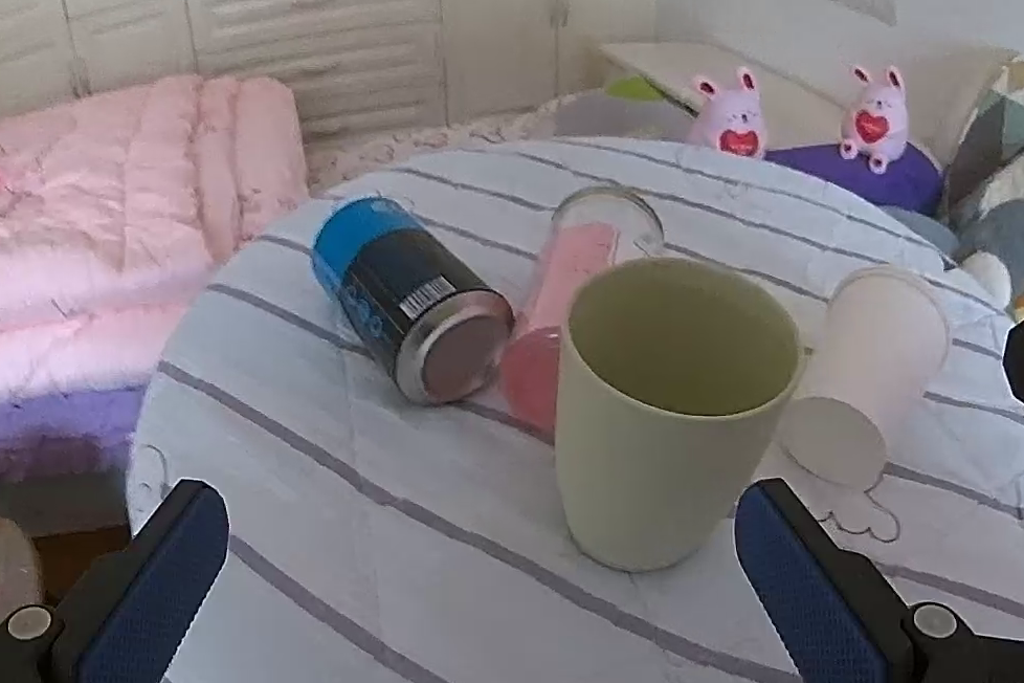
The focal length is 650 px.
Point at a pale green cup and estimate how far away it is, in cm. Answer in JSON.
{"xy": [680, 357], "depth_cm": 23.0}
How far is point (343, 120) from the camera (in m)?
2.011
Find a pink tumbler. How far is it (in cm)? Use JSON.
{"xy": [604, 225], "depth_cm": 32.0}
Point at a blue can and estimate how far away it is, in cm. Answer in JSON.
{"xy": [424, 315], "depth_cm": 27.9}
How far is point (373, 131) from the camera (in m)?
2.060
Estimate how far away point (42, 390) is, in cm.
75.8
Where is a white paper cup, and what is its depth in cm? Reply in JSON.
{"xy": [884, 348], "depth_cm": 24.7}
